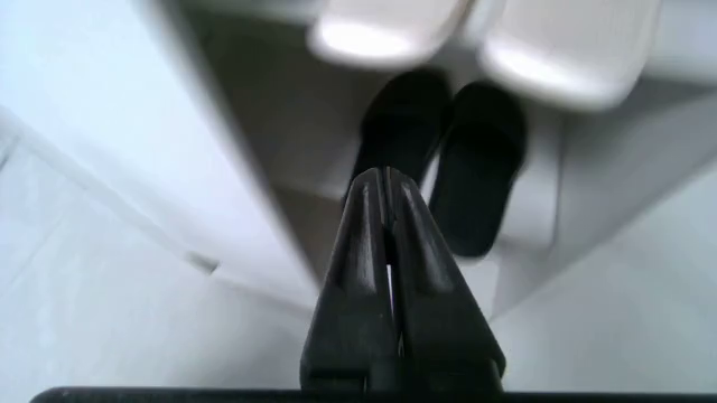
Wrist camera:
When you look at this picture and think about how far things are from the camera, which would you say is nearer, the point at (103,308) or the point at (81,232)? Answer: the point at (103,308)
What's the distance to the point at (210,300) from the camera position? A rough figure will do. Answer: ~84 cm
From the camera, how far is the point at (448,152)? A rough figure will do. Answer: ~47 cm
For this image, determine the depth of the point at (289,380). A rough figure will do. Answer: ~72 cm
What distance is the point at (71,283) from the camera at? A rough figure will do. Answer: ~91 cm
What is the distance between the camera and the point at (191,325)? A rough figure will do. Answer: ~81 cm
